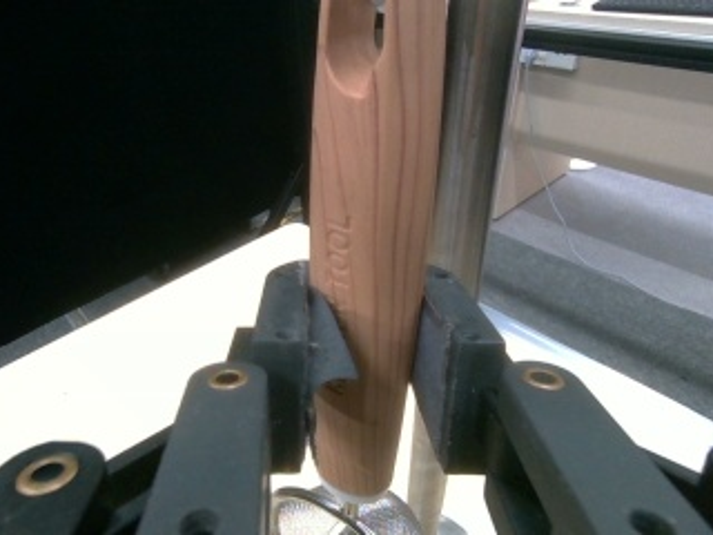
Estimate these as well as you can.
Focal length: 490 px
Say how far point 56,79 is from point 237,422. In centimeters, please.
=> 71.6 centimeters
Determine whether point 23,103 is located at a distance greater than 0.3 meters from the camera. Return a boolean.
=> true
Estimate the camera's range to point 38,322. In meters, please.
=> 0.693 meters
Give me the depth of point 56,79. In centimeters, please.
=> 60.3 centimeters
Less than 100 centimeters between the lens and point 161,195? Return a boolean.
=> true
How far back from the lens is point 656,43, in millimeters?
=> 952 millimeters
